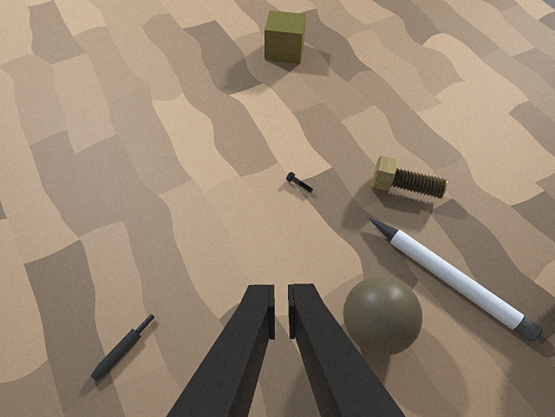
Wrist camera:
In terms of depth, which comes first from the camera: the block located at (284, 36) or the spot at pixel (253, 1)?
The block located at (284, 36).
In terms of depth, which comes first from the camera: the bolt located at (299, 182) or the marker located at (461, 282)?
The marker.
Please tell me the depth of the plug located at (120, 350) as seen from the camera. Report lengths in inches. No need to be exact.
10 inches.
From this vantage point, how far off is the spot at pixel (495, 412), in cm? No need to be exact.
26 centimetres.
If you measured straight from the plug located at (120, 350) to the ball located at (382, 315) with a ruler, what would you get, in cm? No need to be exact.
16 centimetres.
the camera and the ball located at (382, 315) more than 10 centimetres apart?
Yes.
